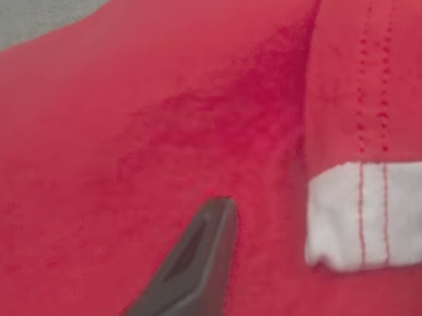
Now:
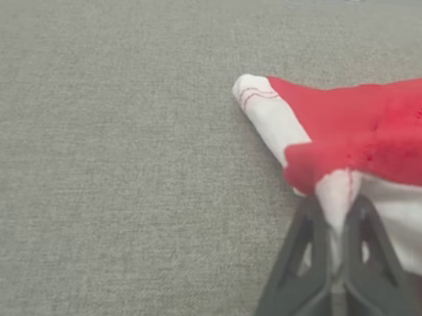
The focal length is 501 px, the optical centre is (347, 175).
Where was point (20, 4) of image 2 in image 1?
out of view
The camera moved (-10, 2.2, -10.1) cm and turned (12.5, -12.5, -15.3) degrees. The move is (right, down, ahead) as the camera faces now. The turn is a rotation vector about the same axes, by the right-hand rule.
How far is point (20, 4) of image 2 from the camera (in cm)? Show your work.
In image 1: out of view, so can't triangulate
Depth by eye ~ 27.2 cm
